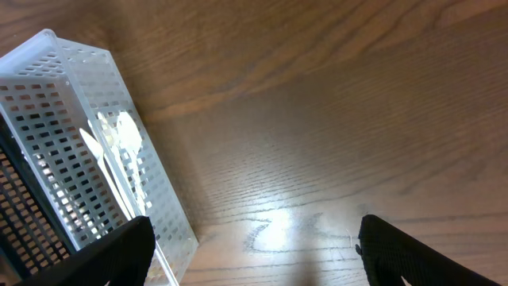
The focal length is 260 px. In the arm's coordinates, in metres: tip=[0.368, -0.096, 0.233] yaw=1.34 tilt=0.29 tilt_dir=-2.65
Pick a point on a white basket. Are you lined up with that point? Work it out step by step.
White basket: pixel (64, 90)
Spot straight below the gripper: (290, 130)
Error right in the image ≈ -0.333 m
Error up in the image ≈ 0.049 m
Image right, in the arm's axes = (cos(yaw), sin(yaw)) = (cos(1.34), sin(1.34)) = (0.229, 0.973)
Image up, in the arm's axes = (-sin(yaw), cos(yaw)) = (-0.973, 0.229)
Move = error right × image right + error up × image up = -0.333 × (0.229, 0.973) + 0.049 × (-0.973, 0.229) = (-0.124, -0.313) m
Target = tip + move = (0.368, -0.096) + (-0.124, -0.313) = (0.244, -0.409) m
Distance to move = √((-0.124)² + (-0.313)²) = 0.337 m
Lined up (within 0.02 m)? 0.337 ≥ 0.02, so no
